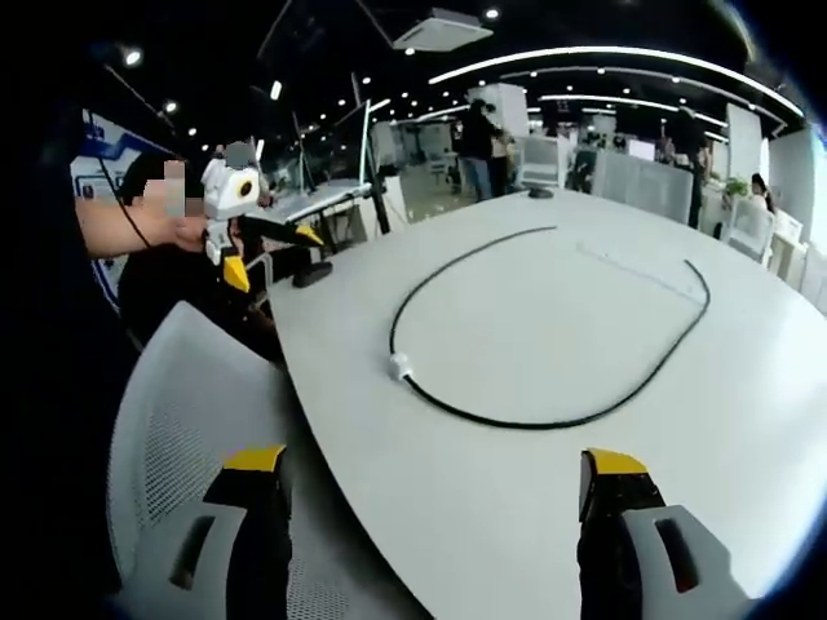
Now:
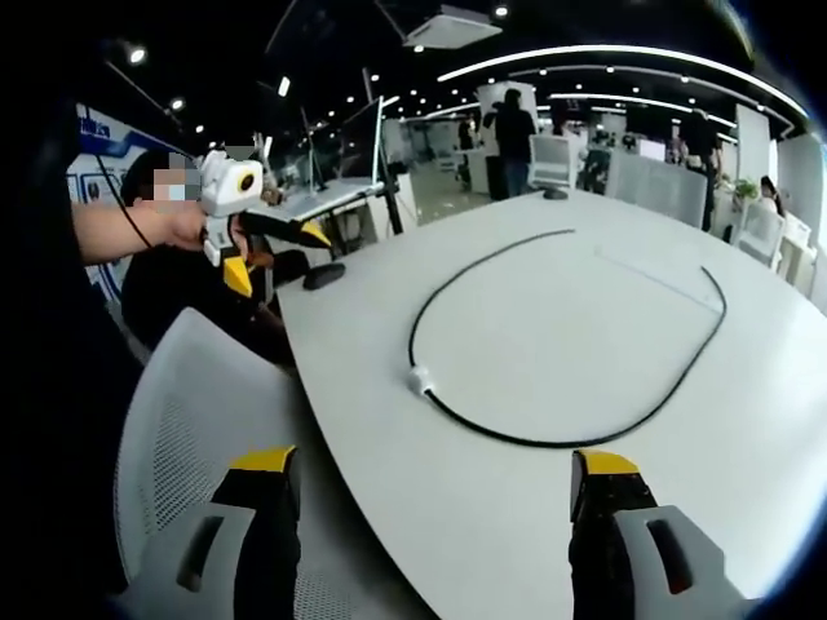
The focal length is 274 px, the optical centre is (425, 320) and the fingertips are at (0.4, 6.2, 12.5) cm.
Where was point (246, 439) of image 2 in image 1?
[236, 433]
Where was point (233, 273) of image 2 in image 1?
[232, 270]
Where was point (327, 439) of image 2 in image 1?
[315, 434]
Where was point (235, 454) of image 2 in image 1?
[227, 450]
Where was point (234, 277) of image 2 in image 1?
[233, 274]
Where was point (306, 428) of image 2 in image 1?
[295, 422]
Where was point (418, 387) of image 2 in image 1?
[397, 373]
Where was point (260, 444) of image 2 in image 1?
[250, 440]
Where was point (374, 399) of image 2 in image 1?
[356, 387]
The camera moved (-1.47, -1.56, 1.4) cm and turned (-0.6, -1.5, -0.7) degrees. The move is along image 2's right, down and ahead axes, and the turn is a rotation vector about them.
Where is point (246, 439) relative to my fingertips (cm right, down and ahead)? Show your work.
Same point in image 1: (236, 433)
Lens distortion: too large to triangulate
Depth by eye: about 22.7 cm
Right of the camera: about -19.3 cm
Down from the camera: about 12.8 cm
From the fingertips = (right, down, depth) - fingertips = (-19.3, 12.8, 22.7) - (0.4, 6.2, 12.5) = (-19.7, 6.6, 10.2) cm
Between the fingers? no
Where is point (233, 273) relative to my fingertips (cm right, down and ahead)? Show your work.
Same point in image 1: (232, 270)
Lens distortion: too large to triangulate
Depth by eye: about 22.9 cm
Right of the camera: about -19.9 cm
Down from the camera: about -4.9 cm
From the fingertips = (right, down, depth) - fingertips = (-19.9, -4.9, 22.9) - (0.4, 6.2, 12.5) = (-20.3, -11.1, 10.4) cm
Between the fingers? no
